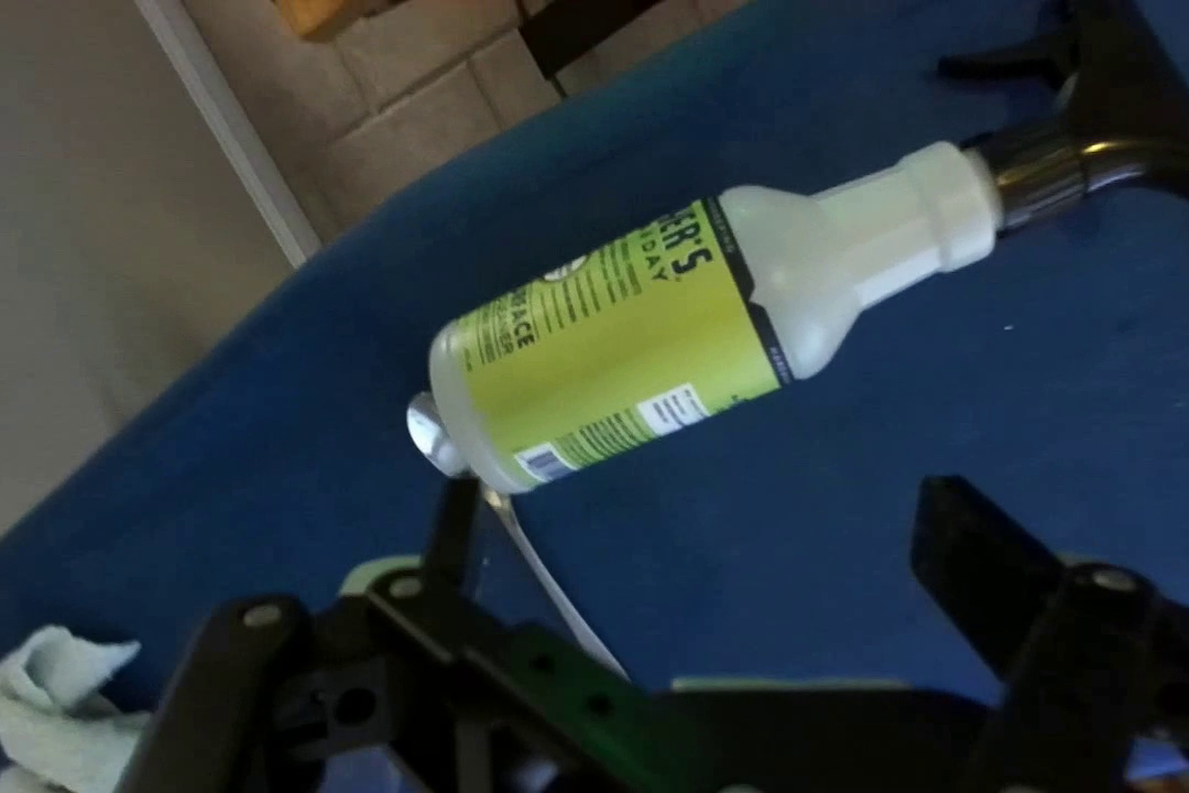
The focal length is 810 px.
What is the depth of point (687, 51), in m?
0.29
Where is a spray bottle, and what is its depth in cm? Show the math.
Pixel: (695, 315)
Opposite edges: (410, 431), (1180, 78)
Span in the image = √((1180 - 410)² + (431 - 78)²) = 847 px
Physical span ≈ 28.0 cm
Depth = focal length · physical span / span in the image = 810 · 28.0 / 847 = 26.8 cm
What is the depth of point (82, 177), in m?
0.84
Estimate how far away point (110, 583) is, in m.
0.41
